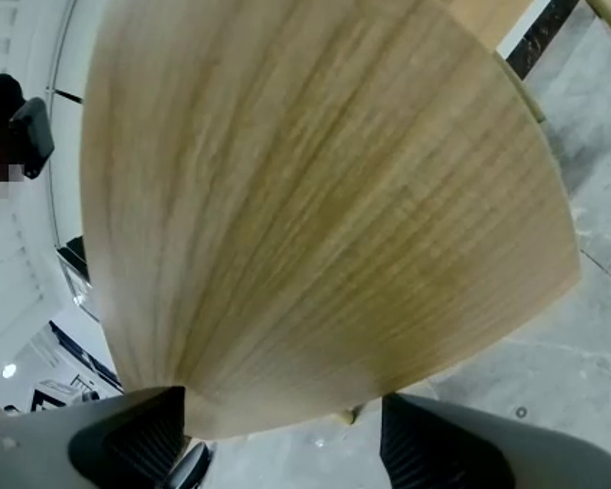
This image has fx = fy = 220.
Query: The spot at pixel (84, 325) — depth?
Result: The depth is 78.4 in.
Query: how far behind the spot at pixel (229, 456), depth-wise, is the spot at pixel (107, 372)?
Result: By about 123.1 in.
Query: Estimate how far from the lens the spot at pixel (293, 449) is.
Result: 17.5 in, roughly.
